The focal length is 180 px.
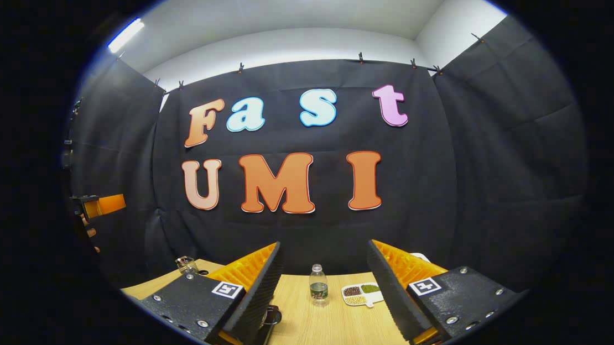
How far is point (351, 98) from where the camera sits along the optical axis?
29.98 inches

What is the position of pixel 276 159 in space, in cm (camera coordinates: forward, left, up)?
(73.9, 12.8, 6.2)

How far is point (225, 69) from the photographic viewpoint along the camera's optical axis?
1011 mm

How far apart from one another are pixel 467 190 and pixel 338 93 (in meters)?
0.851

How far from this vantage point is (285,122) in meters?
0.762

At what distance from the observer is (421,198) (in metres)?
0.686

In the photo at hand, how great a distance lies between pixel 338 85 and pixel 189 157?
88.5 cm

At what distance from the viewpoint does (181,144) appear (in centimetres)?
80.8

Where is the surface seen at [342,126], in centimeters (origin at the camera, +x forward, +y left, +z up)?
(74.1, -15.5, 23.1)

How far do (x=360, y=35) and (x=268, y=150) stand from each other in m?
1.350

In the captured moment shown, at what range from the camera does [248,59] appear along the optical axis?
100.7cm

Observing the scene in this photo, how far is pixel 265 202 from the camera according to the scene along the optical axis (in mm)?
732

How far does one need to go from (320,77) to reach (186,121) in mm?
808

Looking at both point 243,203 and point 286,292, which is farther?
point 243,203

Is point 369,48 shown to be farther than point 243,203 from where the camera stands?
Yes

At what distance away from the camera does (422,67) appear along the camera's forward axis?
757 millimetres

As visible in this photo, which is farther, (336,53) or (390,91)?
(336,53)

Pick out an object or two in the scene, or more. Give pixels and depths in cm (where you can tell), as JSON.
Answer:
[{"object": "clear water bottle", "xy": [317, 285]}, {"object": "white divided dish", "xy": [362, 294], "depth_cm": 45.1}, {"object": "light wooden table", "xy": [327, 328]}]
